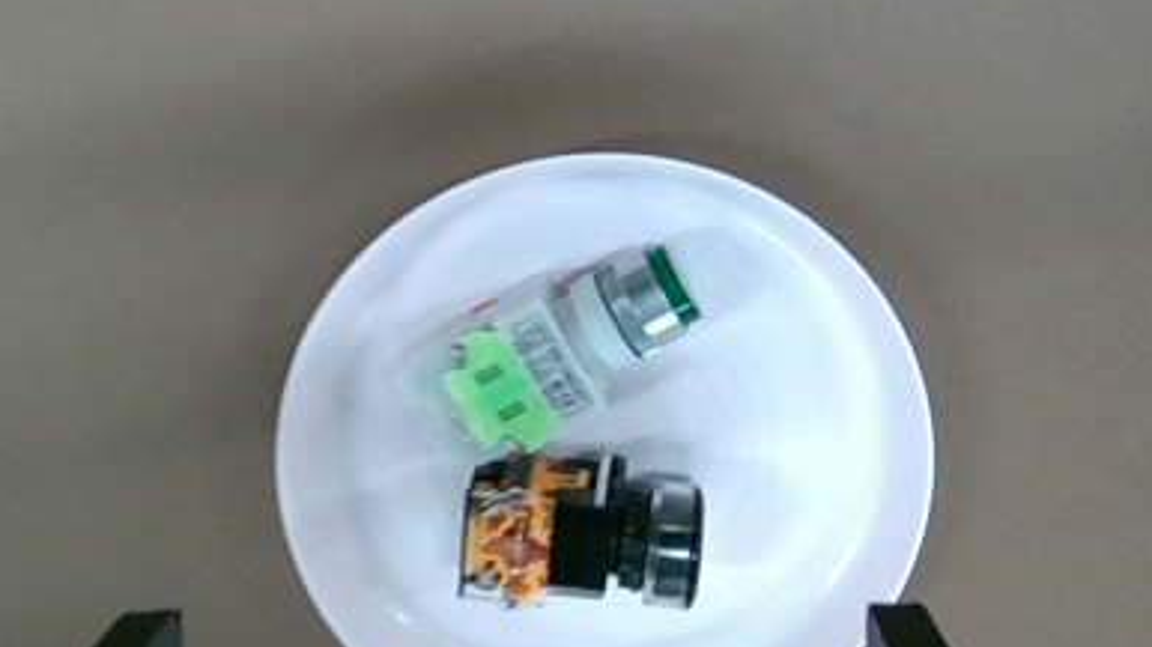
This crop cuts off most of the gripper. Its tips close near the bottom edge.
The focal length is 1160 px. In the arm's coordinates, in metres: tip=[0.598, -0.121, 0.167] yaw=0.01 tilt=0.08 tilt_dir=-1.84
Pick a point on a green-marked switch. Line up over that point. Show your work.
Green-marked switch: at (571, 338)
Going straight down, the gripper lands at: (565, 331)
Gap right in the image: about 0.001 m
Gap up in the image: about -0.003 m
Image right, in the arm's axes = (cos(yaw), sin(yaw)) = (cos(0.01), sin(0.01)) = (1.000, 0.010)
Image up, in the arm's axes = (-sin(yaw), cos(yaw)) = (-0.010, 1.000)
Move = gap right * image right + gap up * image up = 0.001 * (1.000, 0.010) + (-0.003) * (-0.010, 1.000) = (0.001, -0.003) m
Target = tip + move = (0.598, -0.121) + (0.001, -0.003) = (0.599, -0.124) m
Distance to move = sqrt(0.001^2 + (-0.003)^2) = 0.003 m
Lined up to begin with (within 0.02 m)? 0.003 < 0.02, so yes
